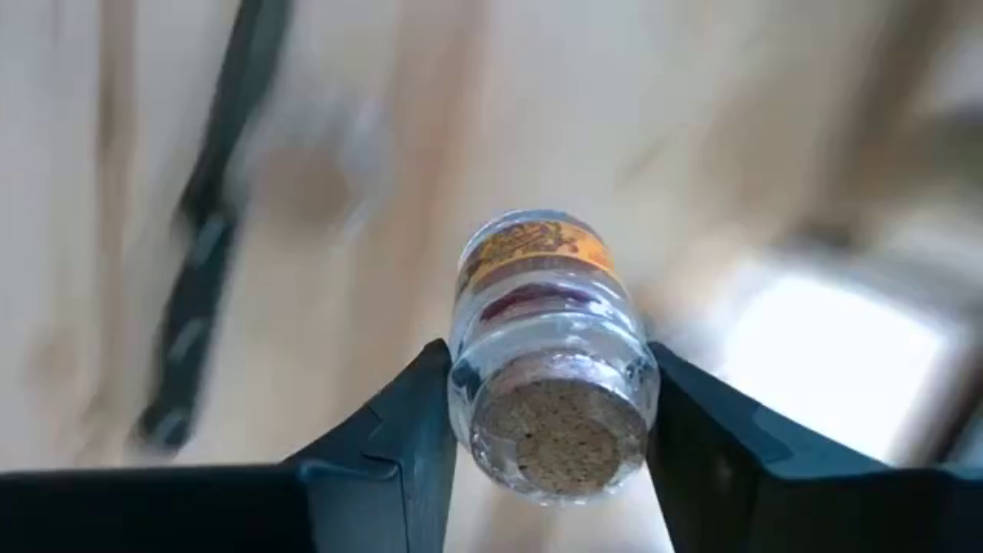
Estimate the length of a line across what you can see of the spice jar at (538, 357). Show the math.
Actual size ≈ 3.5 cm
Edges: (453, 357), (652, 357)
Apparent size = 652 - 453 = 199 px
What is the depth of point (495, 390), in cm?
8.0
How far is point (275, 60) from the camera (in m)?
0.16
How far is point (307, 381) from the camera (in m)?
0.21
